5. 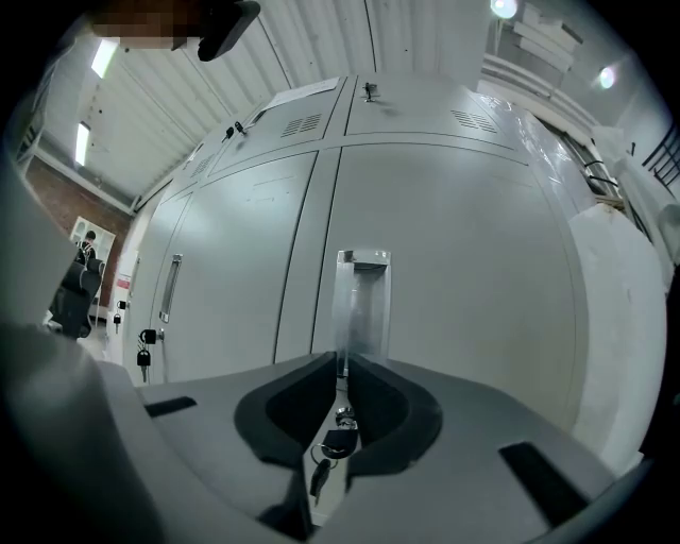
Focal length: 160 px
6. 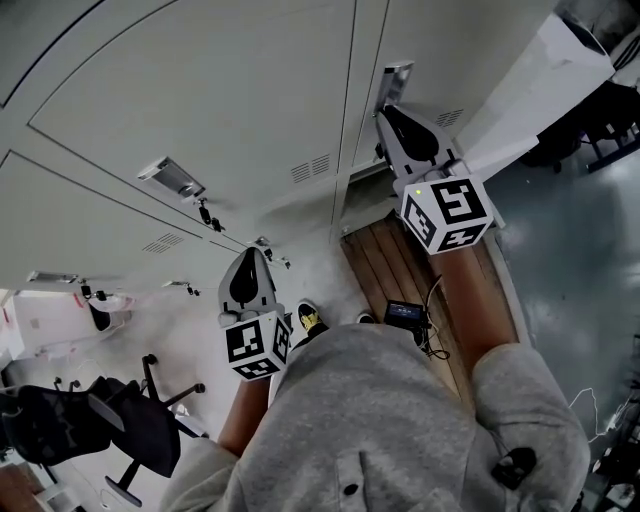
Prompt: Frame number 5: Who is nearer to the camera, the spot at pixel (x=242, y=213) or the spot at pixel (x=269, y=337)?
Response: the spot at pixel (x=269, y=337)

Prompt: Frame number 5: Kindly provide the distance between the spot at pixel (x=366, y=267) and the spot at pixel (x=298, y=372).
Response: 0.09 m

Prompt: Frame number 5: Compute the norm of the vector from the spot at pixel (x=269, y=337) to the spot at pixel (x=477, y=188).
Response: 0.24 m

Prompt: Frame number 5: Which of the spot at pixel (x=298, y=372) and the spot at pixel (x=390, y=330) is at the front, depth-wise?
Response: the spot at pixel (x=298, y=372)

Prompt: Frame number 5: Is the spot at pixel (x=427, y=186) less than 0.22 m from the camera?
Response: yes

